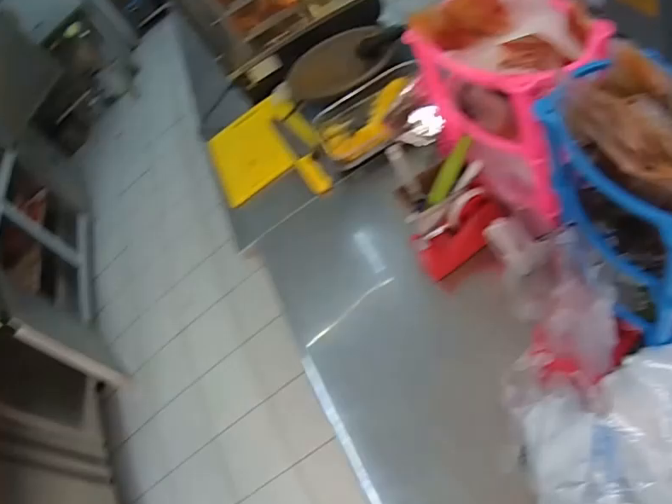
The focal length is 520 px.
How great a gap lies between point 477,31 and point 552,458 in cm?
62.2

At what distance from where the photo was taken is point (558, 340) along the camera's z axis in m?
0.688

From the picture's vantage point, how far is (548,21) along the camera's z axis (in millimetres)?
659

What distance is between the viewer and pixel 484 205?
2.778 feet

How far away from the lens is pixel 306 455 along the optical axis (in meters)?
1.778

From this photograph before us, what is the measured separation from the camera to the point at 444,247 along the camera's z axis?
88.0 cm

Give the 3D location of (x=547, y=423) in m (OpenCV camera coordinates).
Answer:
(0.287, 0.233, 0.647)

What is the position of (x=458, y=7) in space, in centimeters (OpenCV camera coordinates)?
(15.8, -37.5, 71.5)

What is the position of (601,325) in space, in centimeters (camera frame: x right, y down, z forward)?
(37.6, 9.7, 67.1)

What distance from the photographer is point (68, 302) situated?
2625 millimetres

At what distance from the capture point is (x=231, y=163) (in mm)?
1376

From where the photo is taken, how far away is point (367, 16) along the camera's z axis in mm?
1434

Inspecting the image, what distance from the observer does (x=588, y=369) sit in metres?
0.651
